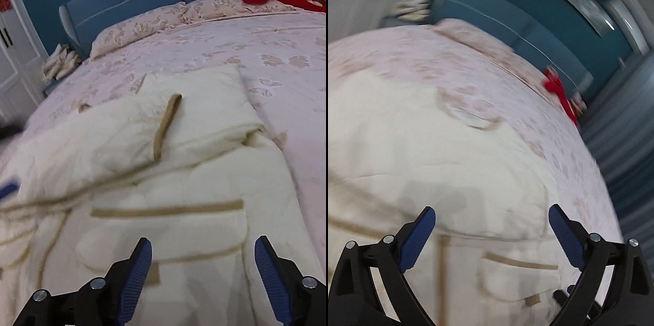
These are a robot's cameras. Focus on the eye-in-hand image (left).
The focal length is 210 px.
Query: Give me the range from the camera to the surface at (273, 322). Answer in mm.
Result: 81 millimetres
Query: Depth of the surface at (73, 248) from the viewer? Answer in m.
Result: 0.191 metres
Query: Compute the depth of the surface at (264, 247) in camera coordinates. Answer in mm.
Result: 89 millimetres
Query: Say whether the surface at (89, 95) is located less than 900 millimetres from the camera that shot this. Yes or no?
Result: yes
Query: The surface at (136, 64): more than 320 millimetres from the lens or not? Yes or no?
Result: yes
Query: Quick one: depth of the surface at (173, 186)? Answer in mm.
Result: 192 millimetres
